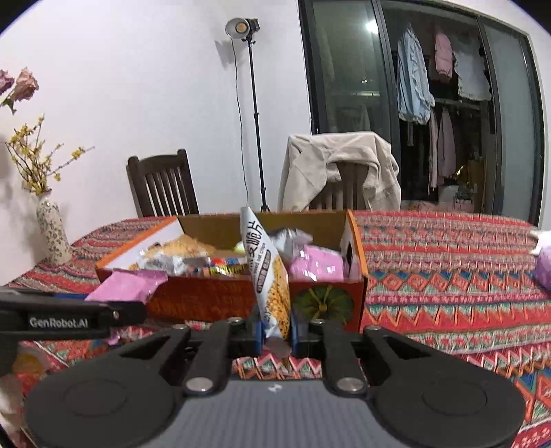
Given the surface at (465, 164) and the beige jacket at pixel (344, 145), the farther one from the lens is the surface at (465, 164).
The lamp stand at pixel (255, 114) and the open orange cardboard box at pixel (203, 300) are 1.74 metres apart.
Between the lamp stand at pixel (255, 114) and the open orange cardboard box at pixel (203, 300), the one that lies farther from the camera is the lamp stand.
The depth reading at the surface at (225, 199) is 1.66 metres.
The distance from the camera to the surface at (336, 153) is 1.09 metres.
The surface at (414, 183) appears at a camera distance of 2.87 metres.
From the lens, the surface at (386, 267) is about 0.37 metres away.
